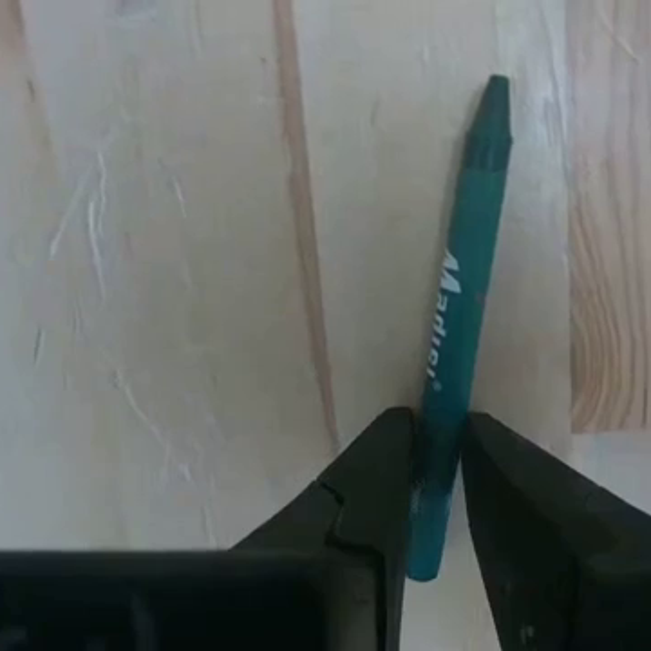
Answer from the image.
Q1. Can you tell how far the teal crayon at column 465, row 270 is from the camera?
[A] 0.9 in [B] 3.6 in [C] 1.7 in [D] 7.2 in
A1. [B] 3.6 in

Q2. How long is the teal crayon at column 465, row 270?
[A] 1.6 in [B] 2.3 in [C] 3.2 in [D] 1.1 in
A2. [C] 3.2 in

